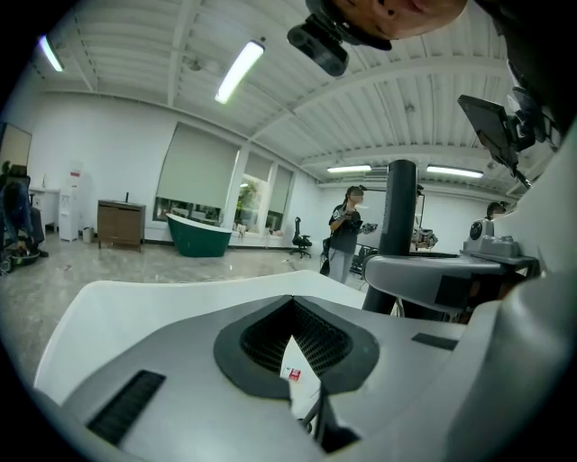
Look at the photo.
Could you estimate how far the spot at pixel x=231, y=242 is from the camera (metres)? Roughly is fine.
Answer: 3.1
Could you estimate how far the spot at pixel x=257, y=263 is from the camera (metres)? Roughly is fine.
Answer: 2.6
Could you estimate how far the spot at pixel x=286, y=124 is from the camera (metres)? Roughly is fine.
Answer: 2.3
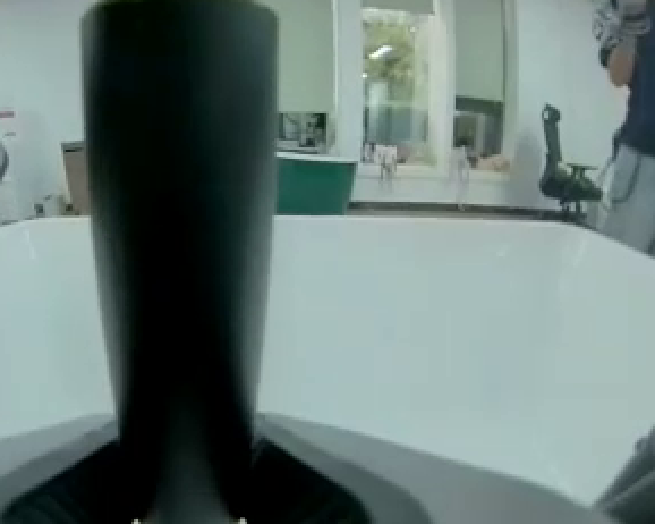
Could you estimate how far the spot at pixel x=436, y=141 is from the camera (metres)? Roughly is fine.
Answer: 3.3
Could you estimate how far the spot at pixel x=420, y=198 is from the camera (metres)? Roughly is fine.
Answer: 3.4
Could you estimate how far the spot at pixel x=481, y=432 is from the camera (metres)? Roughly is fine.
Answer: 0.8
